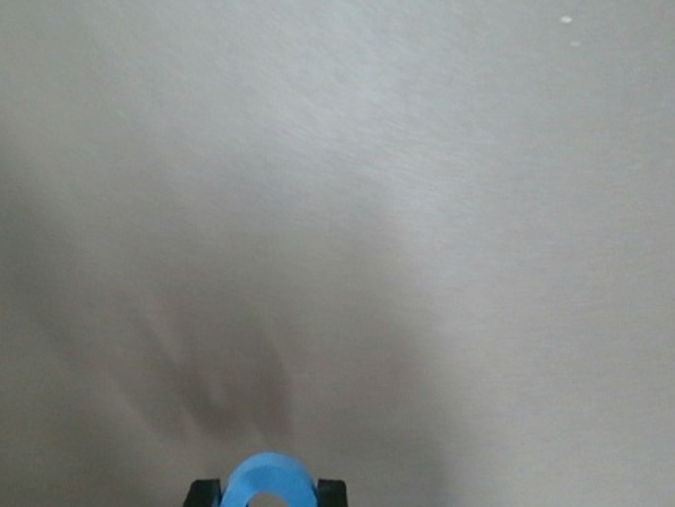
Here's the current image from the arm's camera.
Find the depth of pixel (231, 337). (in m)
Estimated at 0.18 metres.
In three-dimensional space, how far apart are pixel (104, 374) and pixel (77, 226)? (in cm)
It comes to 4 centimetres.
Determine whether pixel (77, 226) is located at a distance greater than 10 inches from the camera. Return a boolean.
False
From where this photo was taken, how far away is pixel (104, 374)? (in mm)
The camera is 179 millimetres from pixel (104, 374).
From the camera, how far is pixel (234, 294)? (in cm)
Its depth is about 18 centimetres.
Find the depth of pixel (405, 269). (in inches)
That's 7 inches.
